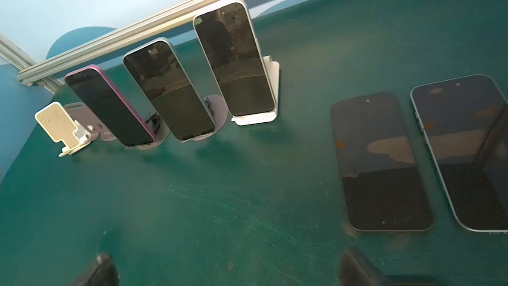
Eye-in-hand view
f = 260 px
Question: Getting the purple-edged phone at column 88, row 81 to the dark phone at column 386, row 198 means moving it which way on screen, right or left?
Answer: Right

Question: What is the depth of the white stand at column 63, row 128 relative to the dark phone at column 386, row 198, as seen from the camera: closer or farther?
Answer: Farther

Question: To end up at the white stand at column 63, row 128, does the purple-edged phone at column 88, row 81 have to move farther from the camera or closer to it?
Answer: Farther

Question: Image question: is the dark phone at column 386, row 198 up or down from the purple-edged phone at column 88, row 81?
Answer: Down

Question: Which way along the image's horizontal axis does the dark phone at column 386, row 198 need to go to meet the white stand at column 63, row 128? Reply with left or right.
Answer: Left

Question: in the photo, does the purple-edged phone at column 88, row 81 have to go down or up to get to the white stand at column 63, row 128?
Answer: Down

